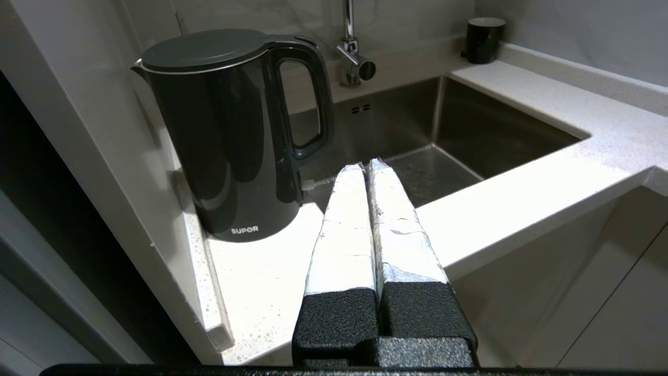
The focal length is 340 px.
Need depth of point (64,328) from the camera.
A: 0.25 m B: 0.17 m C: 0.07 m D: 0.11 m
B: 0.17 m
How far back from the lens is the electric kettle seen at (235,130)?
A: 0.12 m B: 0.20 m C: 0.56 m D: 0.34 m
D: 0.34 m
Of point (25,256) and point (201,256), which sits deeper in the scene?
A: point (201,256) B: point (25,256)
A: point (201,256)
